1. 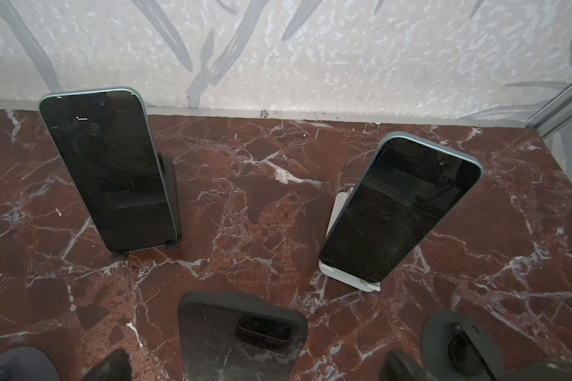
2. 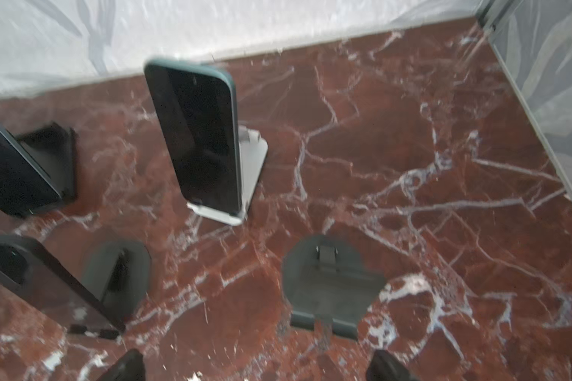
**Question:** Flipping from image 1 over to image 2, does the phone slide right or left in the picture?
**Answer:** left

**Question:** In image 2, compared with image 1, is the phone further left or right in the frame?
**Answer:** left

